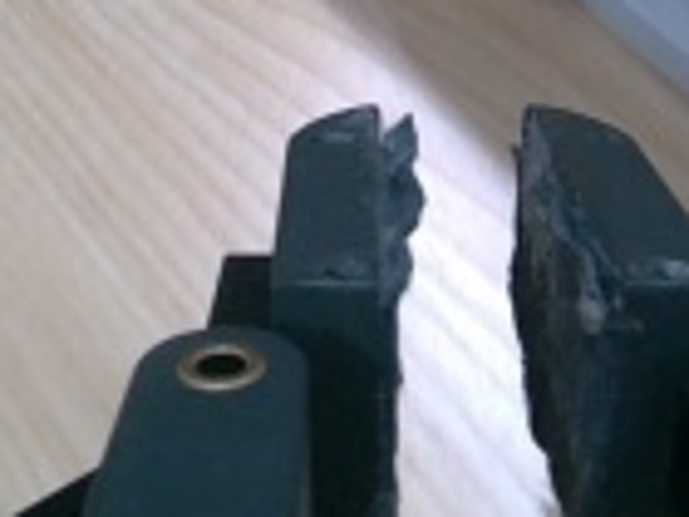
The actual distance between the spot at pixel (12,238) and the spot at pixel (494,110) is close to 11.0 cm.
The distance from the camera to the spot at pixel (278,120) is 24.1 cm.
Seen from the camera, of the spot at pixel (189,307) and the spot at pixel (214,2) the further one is the spot at pixel (214,2).
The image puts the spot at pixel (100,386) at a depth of 21.9 cm.
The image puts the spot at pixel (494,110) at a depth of 23.4 cm.
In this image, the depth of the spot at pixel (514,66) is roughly 23.8 cm.
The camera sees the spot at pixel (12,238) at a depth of 23.7 cm.
